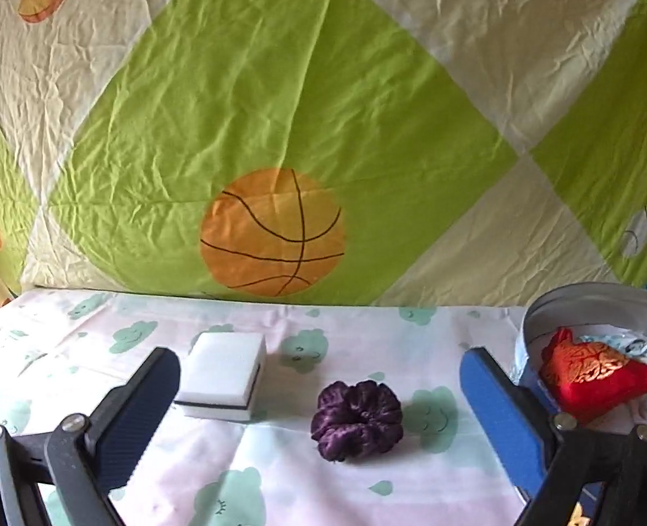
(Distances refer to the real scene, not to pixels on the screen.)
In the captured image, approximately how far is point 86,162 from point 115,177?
47mm

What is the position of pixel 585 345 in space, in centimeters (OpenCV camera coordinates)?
(17.0, 5.4, 16.5)

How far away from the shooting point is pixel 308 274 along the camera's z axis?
1.151ft

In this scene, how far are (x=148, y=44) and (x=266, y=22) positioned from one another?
12.2cm

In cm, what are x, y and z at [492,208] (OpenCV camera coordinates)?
(17.4, -5.5, 31.1)

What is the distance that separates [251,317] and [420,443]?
225mm

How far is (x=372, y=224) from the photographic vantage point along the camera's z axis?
0.317 metres

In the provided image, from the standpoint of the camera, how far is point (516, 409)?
72mm

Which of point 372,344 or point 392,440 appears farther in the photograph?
point 372,344

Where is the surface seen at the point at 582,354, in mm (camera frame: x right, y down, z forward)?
(160, 57, 156)

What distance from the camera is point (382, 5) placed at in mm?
223

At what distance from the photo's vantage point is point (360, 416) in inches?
7.78

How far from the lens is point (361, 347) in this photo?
30.5 centimetres

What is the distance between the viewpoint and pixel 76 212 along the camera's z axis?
1.066 ft

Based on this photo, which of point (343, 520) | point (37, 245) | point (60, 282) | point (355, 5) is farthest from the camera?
point (60, 282)

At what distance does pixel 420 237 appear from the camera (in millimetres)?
330

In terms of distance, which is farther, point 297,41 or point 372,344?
point 372,344

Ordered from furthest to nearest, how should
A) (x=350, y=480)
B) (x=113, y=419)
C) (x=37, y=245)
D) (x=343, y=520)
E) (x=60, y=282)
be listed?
1. (x=60, y=282)
2. (x=37, y=245)
3. (x=350, y=480)
4. (x=343, y=520)
5. (x=113, y=419)

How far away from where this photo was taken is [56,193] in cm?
31.6

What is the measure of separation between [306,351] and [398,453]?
0.446 ft

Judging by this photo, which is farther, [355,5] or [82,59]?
[82,59]

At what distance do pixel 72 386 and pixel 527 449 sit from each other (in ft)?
1.085

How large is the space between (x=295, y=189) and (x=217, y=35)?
0.539 ft
